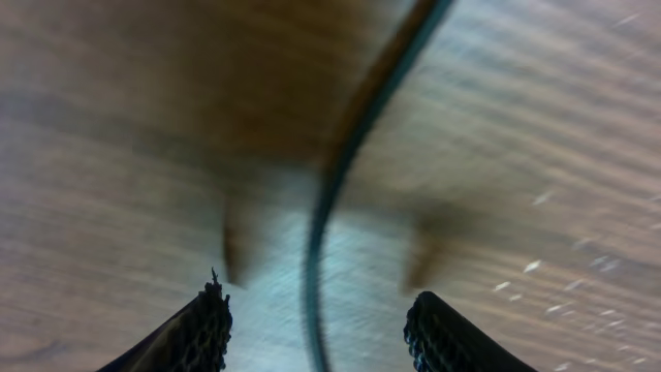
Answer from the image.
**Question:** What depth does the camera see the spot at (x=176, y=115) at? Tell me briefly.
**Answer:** Roughly 85 mm from the viewpoint.

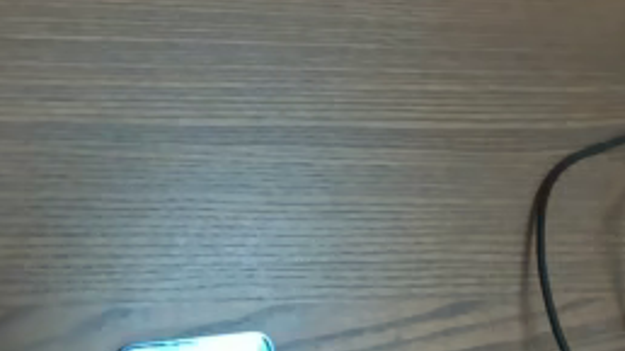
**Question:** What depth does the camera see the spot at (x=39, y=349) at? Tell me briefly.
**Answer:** Roughly 354 mm from the viewpoint.

